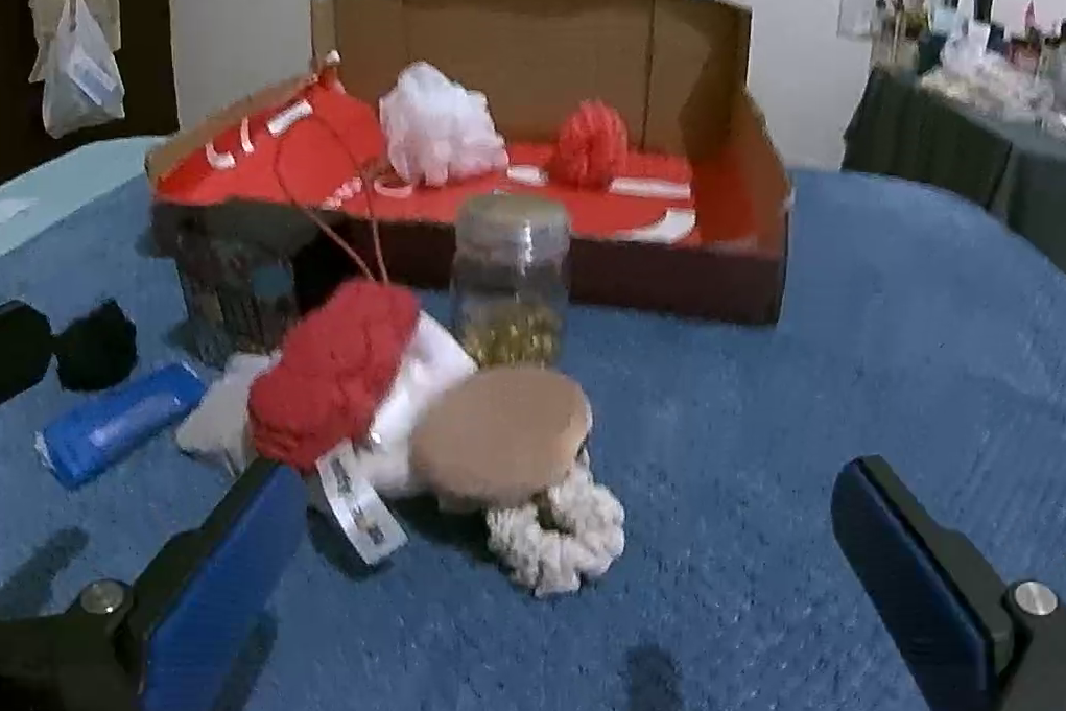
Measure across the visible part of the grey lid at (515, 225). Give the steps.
Actual size ≈ 3.8 cm
Edges: (456, 220), (569, 230)
Size in pixels = √((569 − 456)² + (230 − 220)²) = 113 px
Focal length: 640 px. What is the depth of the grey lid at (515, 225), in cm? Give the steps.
Distance = focal length × actual size / size in pixels = 640 × 3.8 / 113 = 21.5 cm
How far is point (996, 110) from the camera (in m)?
0.886
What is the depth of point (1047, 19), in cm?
112.4
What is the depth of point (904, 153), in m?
1.068
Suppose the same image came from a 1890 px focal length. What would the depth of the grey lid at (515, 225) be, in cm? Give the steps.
Distance = focal length × actual size / size in pixels = 1890 × 3.8 / 113 = 63.6 cm
